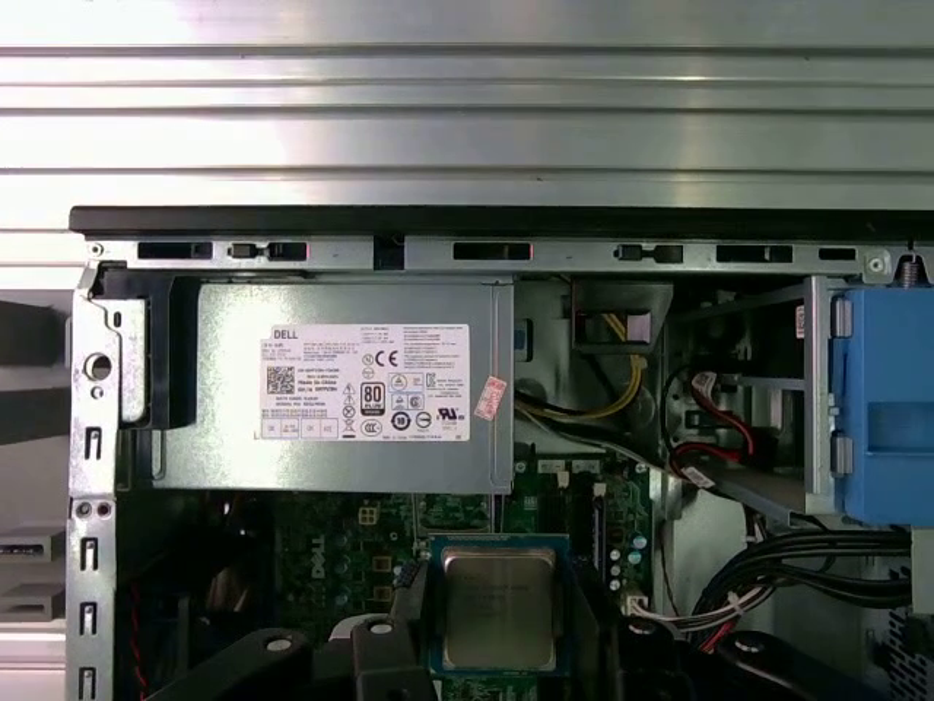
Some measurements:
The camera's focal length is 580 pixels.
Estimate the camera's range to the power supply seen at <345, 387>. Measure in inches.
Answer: The depth is 8.3 in.
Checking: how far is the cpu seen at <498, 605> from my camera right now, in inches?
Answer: Estimated at 5.9 in.
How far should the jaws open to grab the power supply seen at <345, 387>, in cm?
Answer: I'd say 7.7 cm.
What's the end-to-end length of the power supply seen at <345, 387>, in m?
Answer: It's 0.115 m long.
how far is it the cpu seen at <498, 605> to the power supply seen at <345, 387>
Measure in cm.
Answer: Estimated: 9.7 cm.
